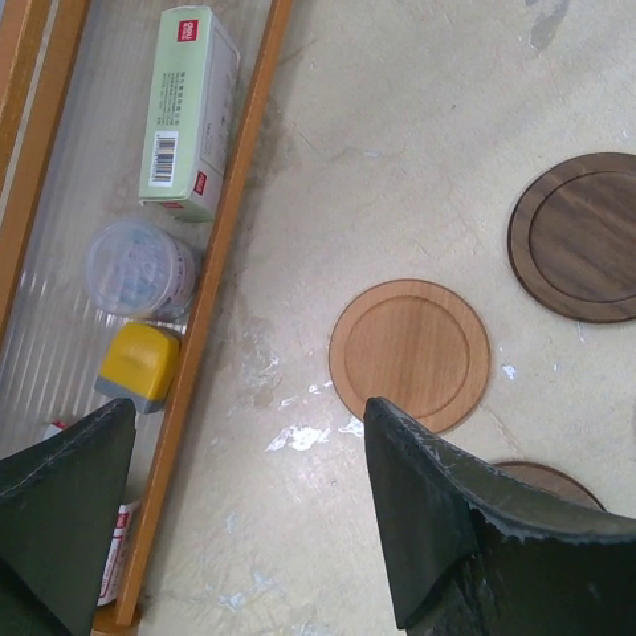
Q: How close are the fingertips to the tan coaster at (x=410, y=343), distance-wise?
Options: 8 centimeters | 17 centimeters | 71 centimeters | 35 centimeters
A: 17 centimeters
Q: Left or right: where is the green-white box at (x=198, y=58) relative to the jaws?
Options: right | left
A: left
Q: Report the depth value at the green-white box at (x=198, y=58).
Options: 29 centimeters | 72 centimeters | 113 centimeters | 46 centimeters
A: 29 centimeters
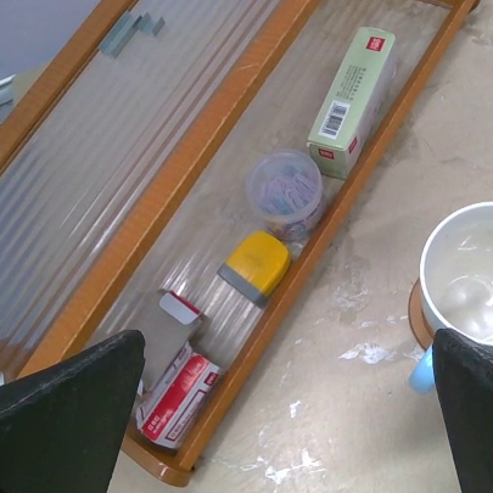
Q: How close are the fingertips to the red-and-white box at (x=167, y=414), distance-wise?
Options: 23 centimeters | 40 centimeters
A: 23 centimeters
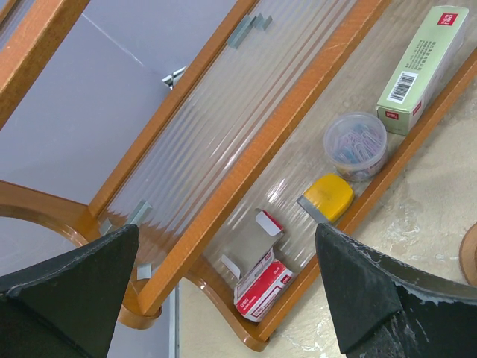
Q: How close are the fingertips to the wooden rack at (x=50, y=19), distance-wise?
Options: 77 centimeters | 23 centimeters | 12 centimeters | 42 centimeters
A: 12 centimeters
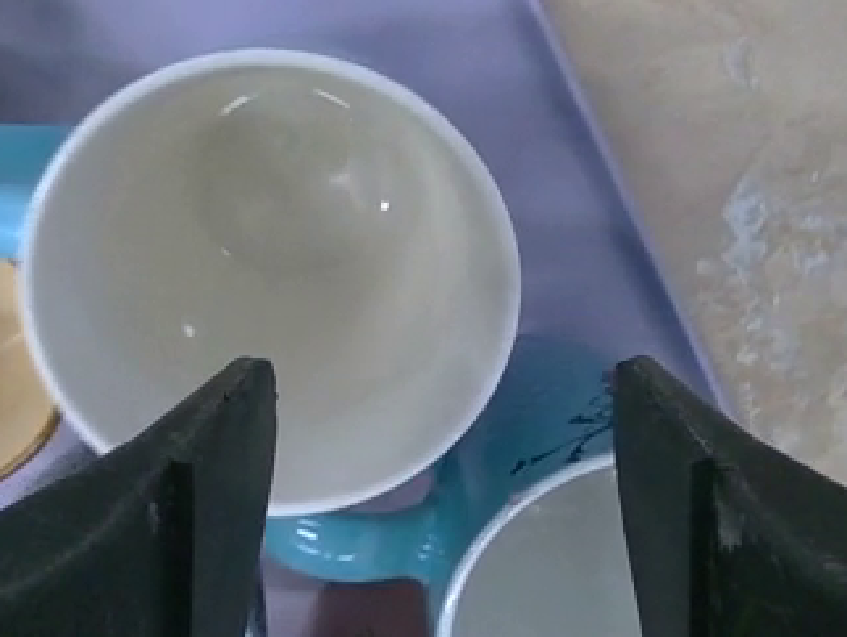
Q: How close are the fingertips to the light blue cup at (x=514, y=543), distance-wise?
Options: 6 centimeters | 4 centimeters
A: 6 centimeters
